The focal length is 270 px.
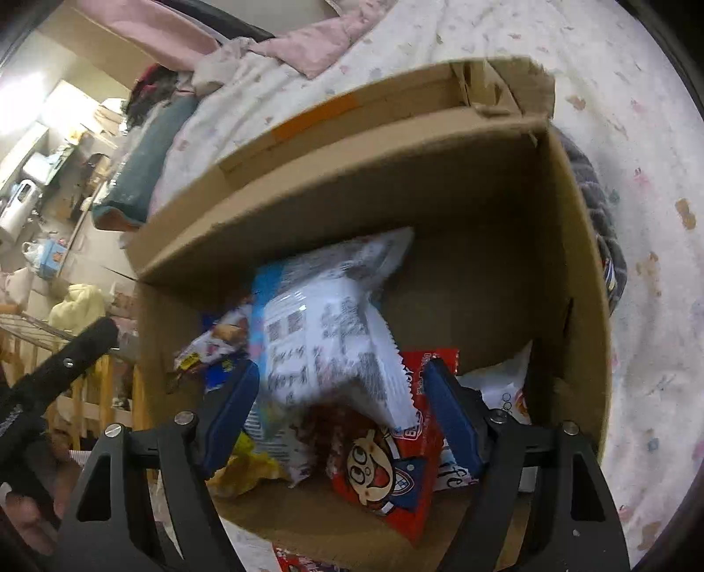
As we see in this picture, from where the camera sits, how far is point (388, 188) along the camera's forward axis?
0.356 ft

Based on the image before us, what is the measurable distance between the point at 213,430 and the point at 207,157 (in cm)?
45.9

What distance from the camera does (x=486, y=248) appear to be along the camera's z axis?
6.17 inches

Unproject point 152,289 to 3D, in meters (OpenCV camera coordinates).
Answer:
(-0.162, -0.003, 0.193)

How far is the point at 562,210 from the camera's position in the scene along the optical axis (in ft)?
0.23

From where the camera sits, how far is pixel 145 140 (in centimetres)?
39.7

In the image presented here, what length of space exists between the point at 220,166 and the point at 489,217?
301 millimetres

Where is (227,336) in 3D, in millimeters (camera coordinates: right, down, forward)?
(-75, 29, 166)

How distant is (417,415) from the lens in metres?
0.11

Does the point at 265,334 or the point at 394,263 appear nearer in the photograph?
the point at 265,334

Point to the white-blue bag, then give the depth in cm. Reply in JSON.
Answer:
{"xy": [328, 326], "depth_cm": 11.0}

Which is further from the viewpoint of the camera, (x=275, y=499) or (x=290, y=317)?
(x=275, y=499)

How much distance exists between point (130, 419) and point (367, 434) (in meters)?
1.68

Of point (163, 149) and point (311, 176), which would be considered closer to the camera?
point (311, 176)

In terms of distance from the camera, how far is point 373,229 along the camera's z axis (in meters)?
0.15

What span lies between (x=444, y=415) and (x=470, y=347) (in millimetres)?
86

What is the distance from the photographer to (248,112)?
41.6 cm

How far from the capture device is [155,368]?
182mm
